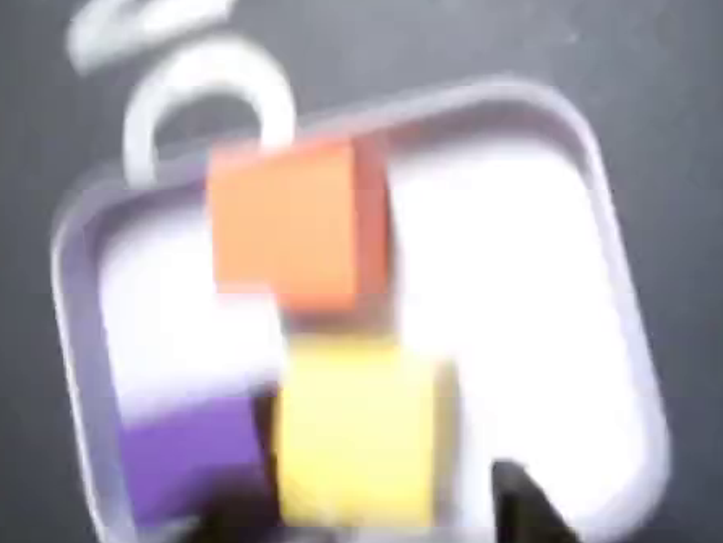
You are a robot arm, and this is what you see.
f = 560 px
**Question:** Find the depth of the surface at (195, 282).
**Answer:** roughly 15.8 cm

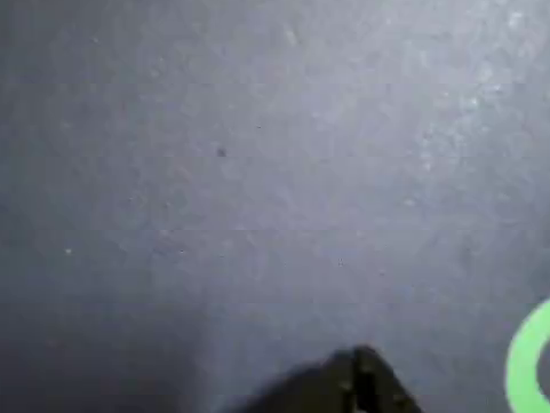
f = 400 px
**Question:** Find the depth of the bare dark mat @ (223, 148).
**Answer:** roughly 8.5 cm

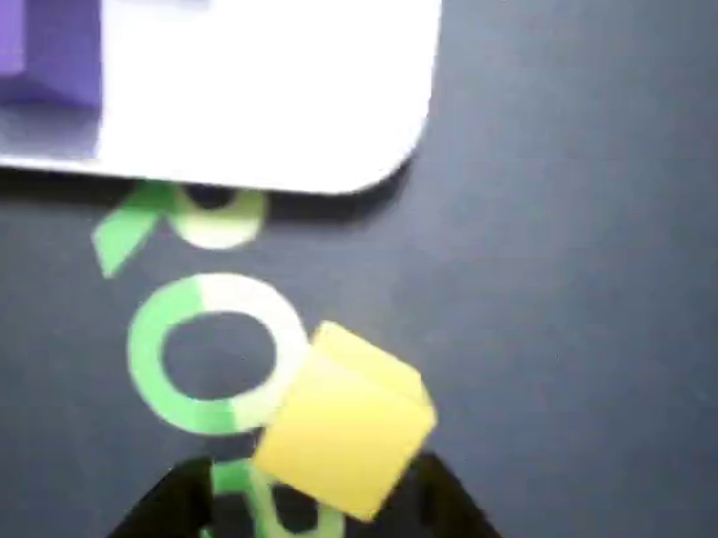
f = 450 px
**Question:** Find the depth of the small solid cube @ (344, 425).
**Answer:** roughly 7.5 cm

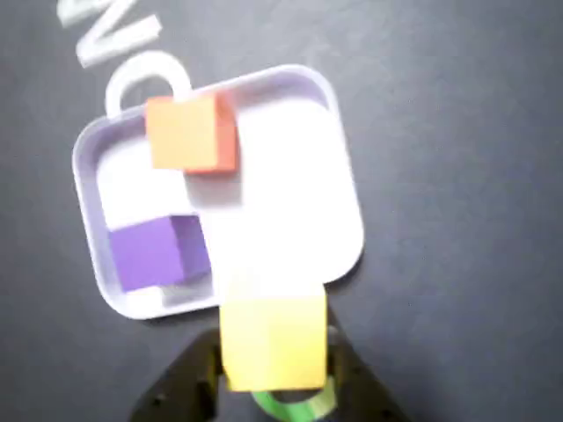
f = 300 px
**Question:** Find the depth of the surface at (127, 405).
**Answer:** roughly 14.4 cm

